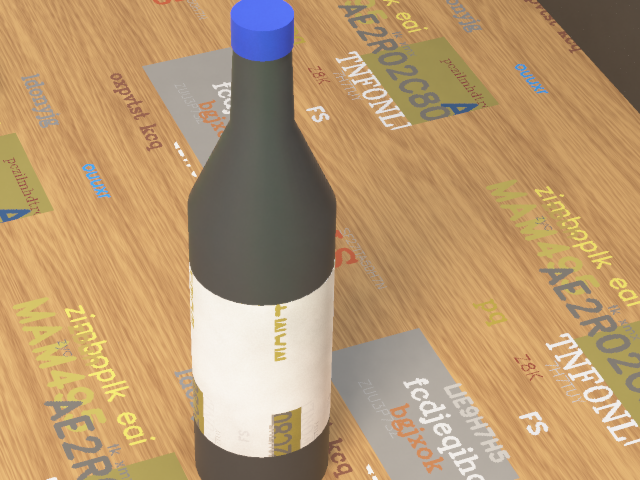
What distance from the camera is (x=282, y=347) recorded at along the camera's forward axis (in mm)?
1020

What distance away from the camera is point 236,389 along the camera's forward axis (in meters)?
1.04

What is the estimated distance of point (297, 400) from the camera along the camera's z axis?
1049mm

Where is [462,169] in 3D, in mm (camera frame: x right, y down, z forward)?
(96, -48, 1334)

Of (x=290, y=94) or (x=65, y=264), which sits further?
(x=65, y=264)

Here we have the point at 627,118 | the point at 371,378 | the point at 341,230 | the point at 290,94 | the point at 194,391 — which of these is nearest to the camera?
the point at 290,94

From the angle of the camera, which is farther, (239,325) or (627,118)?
(627,118)

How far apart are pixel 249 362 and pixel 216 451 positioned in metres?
0.08

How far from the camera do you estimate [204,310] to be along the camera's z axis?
101.9 cm

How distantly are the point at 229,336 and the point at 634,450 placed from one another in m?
0.27

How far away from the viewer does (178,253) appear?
126.0 cm

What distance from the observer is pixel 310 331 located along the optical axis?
1024mm

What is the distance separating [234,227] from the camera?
3.198 ft

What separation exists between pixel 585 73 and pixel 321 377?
17.99 inches

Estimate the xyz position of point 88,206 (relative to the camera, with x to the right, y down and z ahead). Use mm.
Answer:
(-152, -22, 1295)

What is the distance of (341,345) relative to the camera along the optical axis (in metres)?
1.20

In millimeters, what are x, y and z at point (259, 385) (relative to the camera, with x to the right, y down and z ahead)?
(-32, 76, 1035)

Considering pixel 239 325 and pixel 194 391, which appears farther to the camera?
pixel 194 391

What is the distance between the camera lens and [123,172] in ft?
4.34

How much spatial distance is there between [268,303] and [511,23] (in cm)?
53.8

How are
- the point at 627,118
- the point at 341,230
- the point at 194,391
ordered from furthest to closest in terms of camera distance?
the point at 627,118, the point at 341,230, the point at 194,391

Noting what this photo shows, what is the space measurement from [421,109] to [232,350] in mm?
409

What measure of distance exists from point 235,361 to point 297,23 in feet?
1.62
